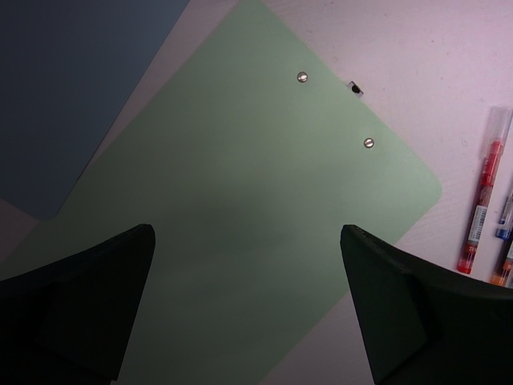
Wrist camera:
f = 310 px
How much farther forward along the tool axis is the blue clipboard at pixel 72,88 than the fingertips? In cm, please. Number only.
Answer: 13.1
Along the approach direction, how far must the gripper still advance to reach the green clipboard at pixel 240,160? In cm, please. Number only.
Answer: 9.7
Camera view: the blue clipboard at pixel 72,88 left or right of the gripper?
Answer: left
